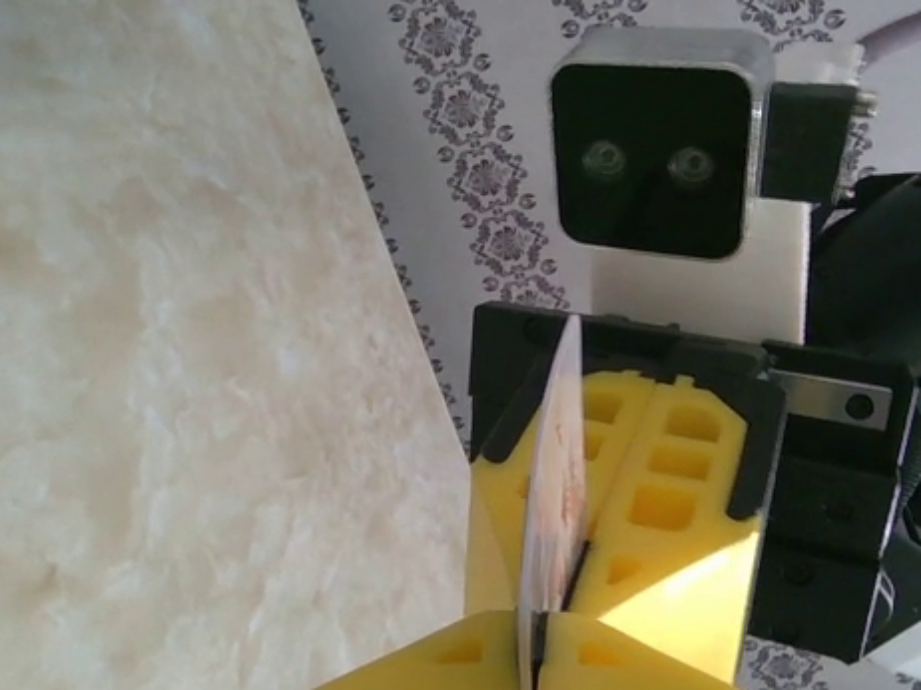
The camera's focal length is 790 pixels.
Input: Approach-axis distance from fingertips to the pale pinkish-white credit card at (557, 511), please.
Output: 13 mm
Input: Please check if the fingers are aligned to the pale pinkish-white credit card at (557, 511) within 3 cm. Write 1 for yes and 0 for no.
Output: 1
